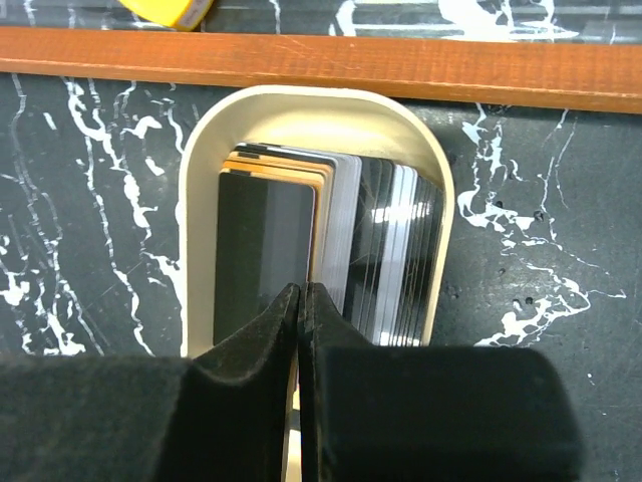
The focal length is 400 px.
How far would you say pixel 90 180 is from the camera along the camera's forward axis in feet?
0.707

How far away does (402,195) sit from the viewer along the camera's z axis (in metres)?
0.153

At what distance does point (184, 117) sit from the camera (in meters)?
0.193

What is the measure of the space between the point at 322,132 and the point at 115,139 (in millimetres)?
117

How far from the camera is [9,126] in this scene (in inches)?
8.76

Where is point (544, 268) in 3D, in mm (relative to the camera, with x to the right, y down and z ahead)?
(93, 10, 164)

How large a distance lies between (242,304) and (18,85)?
0.586 feet

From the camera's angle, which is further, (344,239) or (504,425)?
(344,239)

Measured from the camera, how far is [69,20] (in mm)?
196

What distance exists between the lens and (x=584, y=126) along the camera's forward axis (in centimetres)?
14.9

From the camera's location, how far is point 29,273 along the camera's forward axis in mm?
244

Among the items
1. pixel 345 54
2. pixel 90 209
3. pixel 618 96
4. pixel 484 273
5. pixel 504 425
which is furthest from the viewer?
pixel 90 209

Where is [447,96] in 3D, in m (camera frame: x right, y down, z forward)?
(0.044, -0.052, 0.138)

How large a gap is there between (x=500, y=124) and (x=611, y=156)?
4.3cm

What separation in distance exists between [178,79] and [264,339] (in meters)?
0.128

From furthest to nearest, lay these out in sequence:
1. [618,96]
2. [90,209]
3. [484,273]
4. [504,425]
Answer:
1. [90,209]
2. [484,273]
3. [618,96]
4. [504,425]

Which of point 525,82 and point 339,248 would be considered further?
point 339,248

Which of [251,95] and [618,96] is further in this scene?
[251,95]

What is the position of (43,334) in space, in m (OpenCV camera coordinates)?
(-0.180, 0.058, 0.252)

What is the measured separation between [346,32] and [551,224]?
11.6 cm

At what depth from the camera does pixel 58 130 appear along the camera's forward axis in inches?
8.44

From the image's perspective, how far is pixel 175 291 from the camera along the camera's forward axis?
0.217 m

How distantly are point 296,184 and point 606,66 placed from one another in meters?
0.109
